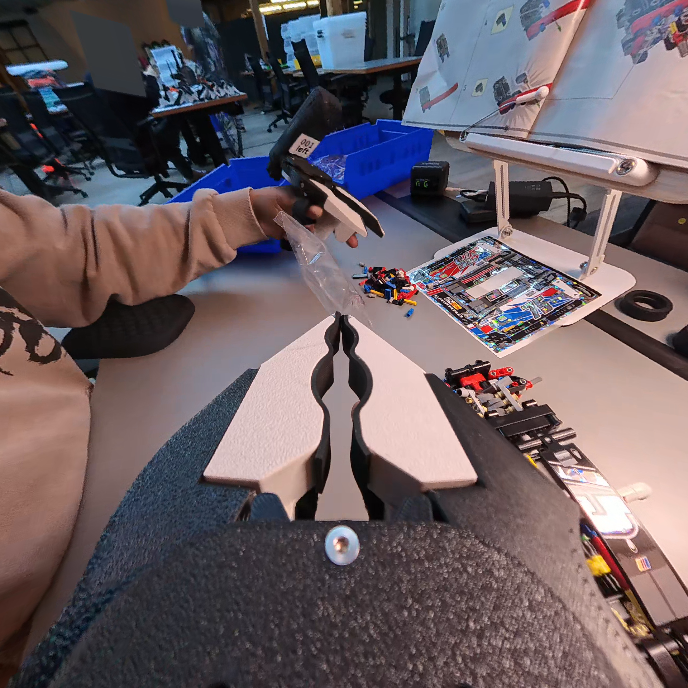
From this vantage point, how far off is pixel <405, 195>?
It's roughly 67.7cm from the lens.
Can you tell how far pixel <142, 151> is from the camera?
Estimated at 248.0cm.
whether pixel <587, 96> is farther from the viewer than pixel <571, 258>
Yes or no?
No
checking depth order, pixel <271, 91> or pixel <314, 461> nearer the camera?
Pixel <314, 461> is nearer the lens.
